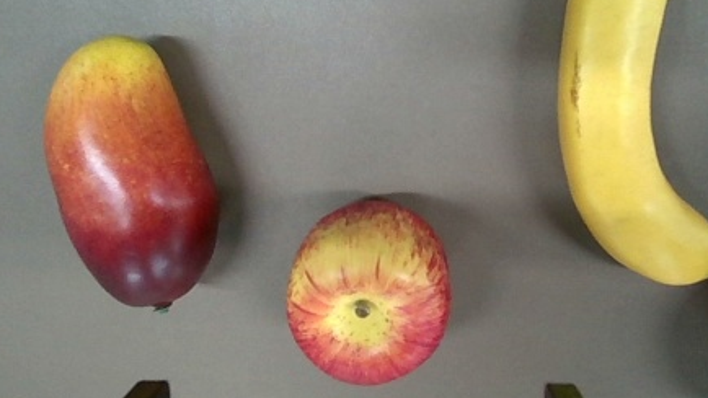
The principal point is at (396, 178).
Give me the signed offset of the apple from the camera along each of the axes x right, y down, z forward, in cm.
(-1.1, 4.4, 24.8)

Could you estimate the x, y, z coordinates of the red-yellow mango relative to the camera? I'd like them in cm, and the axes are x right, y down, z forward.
(-10.9, -0.3, 25.8)

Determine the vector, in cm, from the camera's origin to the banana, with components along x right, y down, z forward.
(8.7, -4.0, 24.2)

